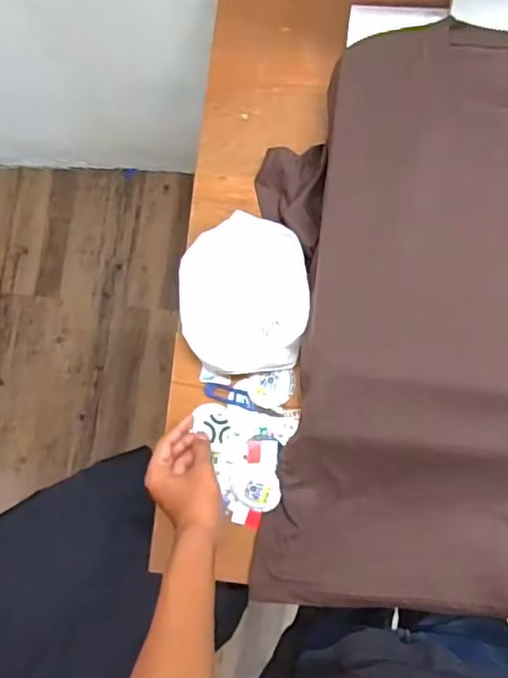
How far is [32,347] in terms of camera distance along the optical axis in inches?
66.76

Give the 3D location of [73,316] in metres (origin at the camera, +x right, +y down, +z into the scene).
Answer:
(-0.513, -0.053, 1.676)

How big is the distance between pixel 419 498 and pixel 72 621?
0.661 metres

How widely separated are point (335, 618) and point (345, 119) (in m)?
0.591

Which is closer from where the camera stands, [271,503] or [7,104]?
[271,503]

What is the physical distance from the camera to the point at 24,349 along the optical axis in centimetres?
169.8

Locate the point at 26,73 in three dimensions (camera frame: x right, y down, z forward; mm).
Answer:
(-676, -787, 1871)

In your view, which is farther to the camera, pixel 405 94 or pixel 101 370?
pixel 101 370

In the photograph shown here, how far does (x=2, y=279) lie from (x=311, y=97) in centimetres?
127.1

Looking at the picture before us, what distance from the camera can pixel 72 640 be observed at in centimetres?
92.6

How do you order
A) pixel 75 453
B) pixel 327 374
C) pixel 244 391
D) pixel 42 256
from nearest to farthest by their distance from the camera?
pixel 327 374 → pixel 244 391 → pixel 75 453 → pixel 42 256

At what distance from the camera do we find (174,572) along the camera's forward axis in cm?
51.6

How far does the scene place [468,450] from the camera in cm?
61.4

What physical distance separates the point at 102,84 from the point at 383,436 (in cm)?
171.5

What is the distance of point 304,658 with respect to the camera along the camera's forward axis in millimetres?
504

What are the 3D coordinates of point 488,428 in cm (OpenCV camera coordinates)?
(27.1, 10.3, 60.6)

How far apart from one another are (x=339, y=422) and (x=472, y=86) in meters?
0.405

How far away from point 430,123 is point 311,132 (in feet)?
0.638

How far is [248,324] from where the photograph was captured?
728 mm

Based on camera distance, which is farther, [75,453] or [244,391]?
[75,453]

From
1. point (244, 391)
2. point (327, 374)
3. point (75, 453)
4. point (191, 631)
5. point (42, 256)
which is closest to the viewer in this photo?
point (191, 631)

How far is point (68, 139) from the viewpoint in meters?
2.006

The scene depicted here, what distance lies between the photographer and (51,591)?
928mm
